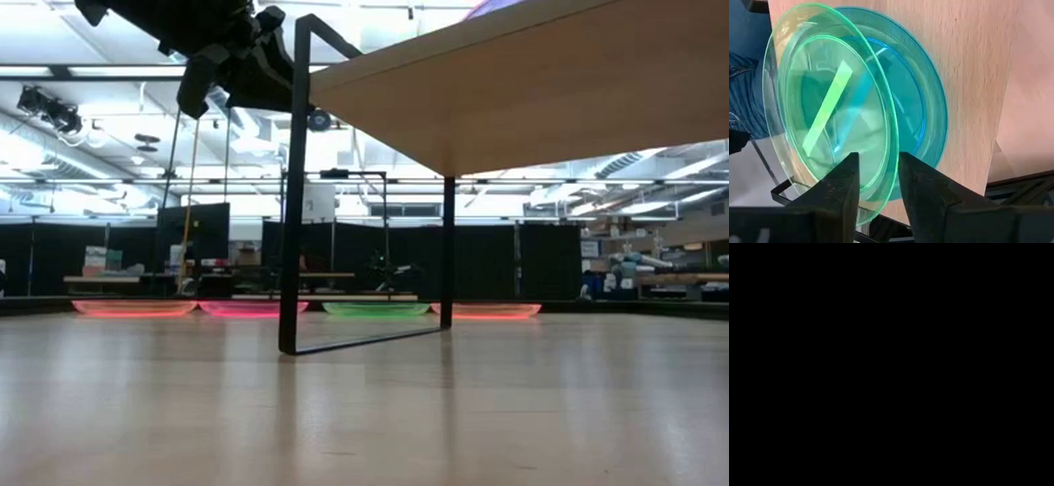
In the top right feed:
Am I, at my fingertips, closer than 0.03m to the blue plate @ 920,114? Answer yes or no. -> No
